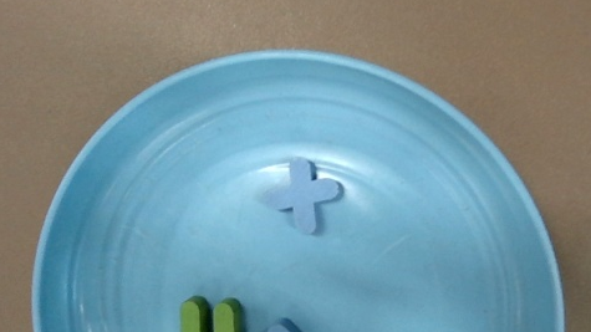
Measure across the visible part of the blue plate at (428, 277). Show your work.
Physical size ≈ 19.4 cm
Opposite edges: (34, 276), (559, 276)
Apparent size = 559 - 34 = 525 px
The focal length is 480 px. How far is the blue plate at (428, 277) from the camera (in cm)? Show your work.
Distance from the camera = focal length · physical size / apparent size = 480 · 19.4 / 525 = 17.7 cm
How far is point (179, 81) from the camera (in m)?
0.17
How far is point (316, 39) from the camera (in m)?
0.19
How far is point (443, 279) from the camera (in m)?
0.19
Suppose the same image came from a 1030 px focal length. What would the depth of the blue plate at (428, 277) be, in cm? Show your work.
Distance from the camera = focal length · physical size / apparent size = 1030 · 19.4 / 525 = 38.1 cm
